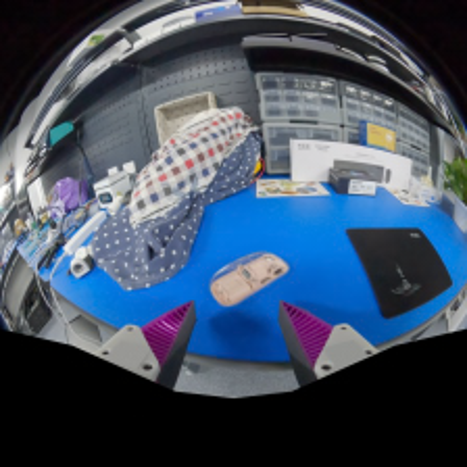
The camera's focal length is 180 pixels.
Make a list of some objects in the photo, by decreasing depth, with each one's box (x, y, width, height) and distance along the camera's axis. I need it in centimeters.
- beige woven basket: [154, 92, 63, 54]; 67.2 cm
- clear plastic drawer cabinet: [263, 123, 79, 50]; 54.4 cm
- clear plastic drawer cabinet: [256, 73, 86, 52]; 46.1 cm
- small black box: [329, 169, 48, 27]; 43.8 cm
- polka dot cloth: [92, 131, 169, 159]; 30.3 cm
- beige computer mouse: [211, 254, 79, 52]; 23.6 cm

